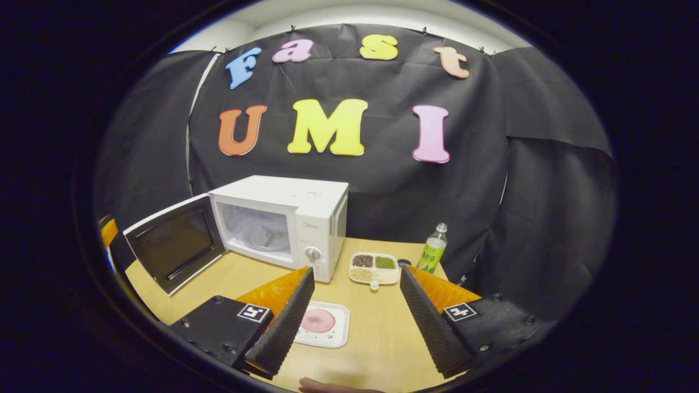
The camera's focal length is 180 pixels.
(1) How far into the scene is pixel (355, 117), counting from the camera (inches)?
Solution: 27 in
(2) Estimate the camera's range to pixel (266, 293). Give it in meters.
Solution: 0.09 m
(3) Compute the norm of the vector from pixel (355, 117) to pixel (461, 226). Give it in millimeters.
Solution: 799 mm
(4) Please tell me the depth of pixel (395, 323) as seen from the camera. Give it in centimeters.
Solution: 32 cm
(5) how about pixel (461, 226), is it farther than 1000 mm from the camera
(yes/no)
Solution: no
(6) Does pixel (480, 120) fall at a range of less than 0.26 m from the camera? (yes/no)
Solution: no
